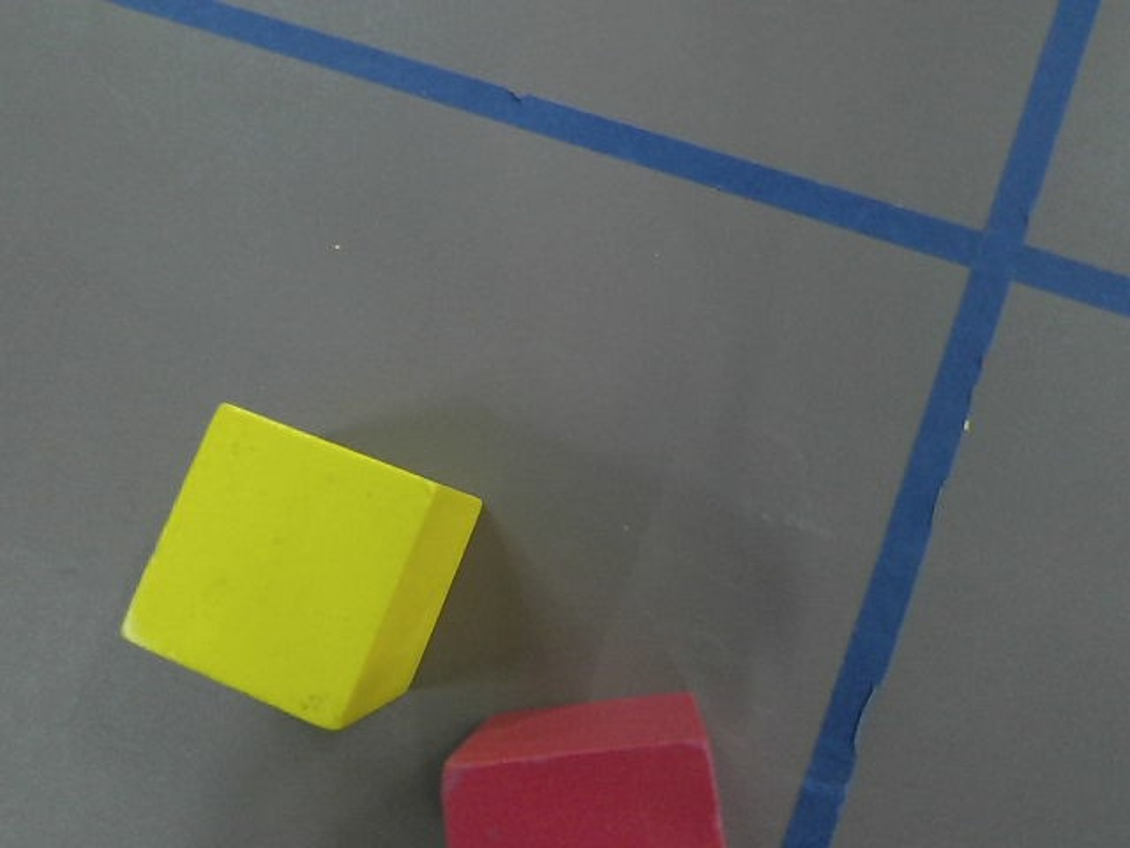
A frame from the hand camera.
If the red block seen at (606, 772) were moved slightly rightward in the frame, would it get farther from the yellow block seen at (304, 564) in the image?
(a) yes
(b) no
a
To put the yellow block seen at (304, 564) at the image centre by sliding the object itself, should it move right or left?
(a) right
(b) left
a
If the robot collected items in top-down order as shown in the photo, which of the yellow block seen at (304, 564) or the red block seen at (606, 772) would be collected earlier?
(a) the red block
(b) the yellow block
b
